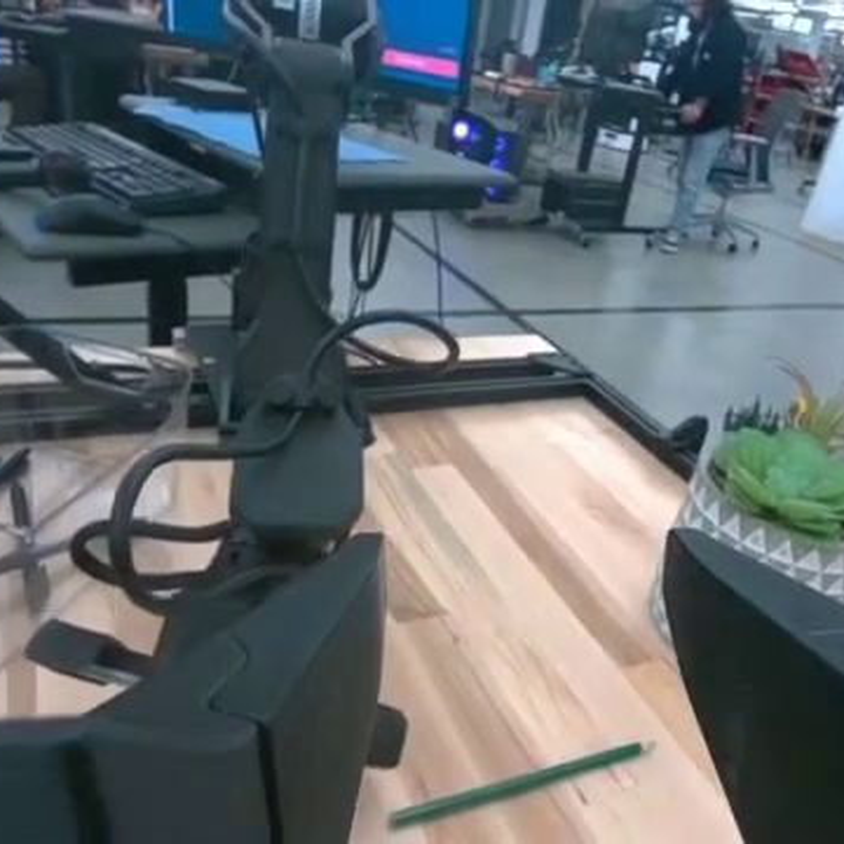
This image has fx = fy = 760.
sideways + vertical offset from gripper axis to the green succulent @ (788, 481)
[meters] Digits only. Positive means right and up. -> 0.202, -0.150
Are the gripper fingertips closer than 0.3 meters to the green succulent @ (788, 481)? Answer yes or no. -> no
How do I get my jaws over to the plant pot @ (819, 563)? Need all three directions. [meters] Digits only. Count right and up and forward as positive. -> 0.217, -0.194, 0.320
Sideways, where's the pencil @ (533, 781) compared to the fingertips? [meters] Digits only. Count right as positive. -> 0.033
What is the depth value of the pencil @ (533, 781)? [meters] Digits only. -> 0.435
